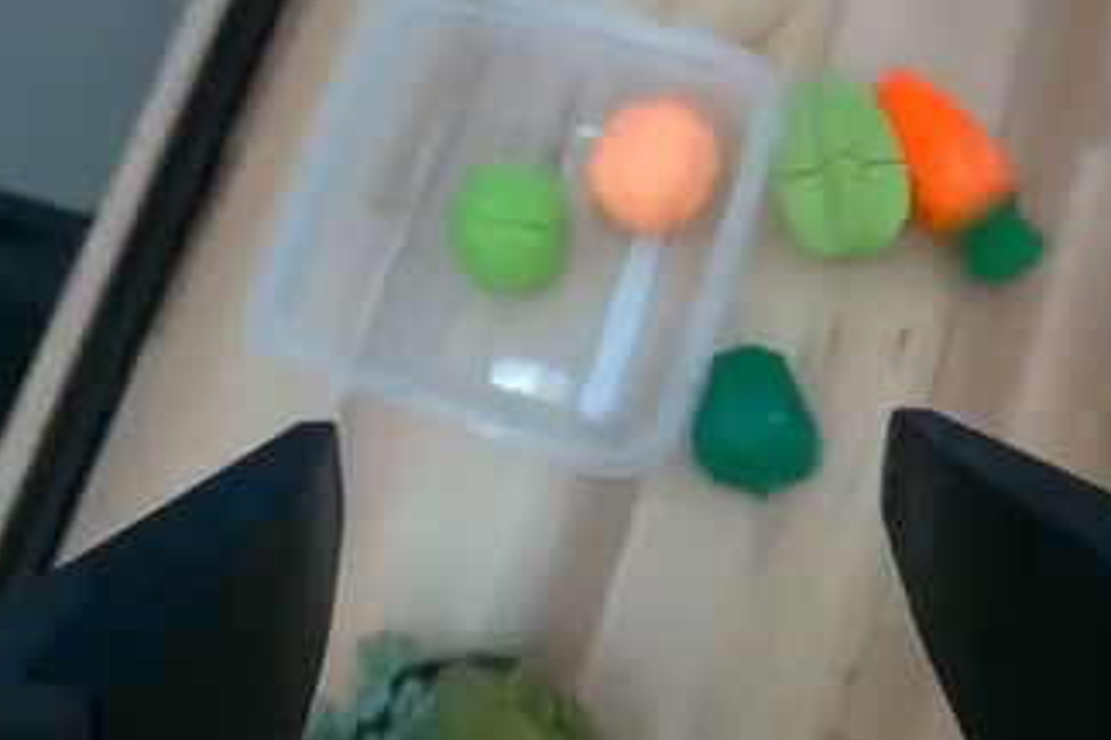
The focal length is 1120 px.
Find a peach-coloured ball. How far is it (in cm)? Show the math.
Location: (656, 155)
Opposite edges: (653, 101), (653, 231)
Size in the image = 231 - 101 = 130 px
Physical size ~ 5.2 cm
Depth = focal length * physical size / size in the image = 1120 * 5.2 / 130 = 44.8 cm
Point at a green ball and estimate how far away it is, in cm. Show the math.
Location: (505, 214)
Opposite edges: (509, 166), (509, 292)
Size in the image = 292 - 166 = 126 px
Physical size ~ 5.1 cm
Depth = focal length * physical size / size in the image = 1120 * 5.1 / 126 = 45.3 cm
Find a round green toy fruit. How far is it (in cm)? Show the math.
Location: (841, 159)
Opposite edges: (822, 81), (857, 256)
Size in the image = sqrt((857 - 822)**2 + (256 - 81)**2) = 178 px
Physical size ~ 7.4 cm
Depth = focal length * physical size / size in the image = 1120 * 7.4 / 178 = 46.6 cm
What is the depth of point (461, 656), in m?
0.412
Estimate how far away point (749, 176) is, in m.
0.406
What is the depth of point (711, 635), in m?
0.436
